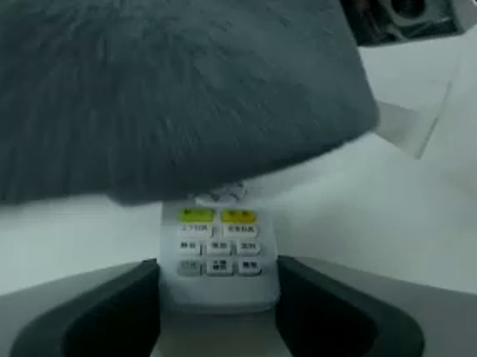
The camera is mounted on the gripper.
check: width of the white remote control near (215,252) < 20 millimeters? Format: JSON
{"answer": false}
distance from camera to the white remote control near (215,252) (millimeters)? No need to be exact. Format: JSON
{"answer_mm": 72}
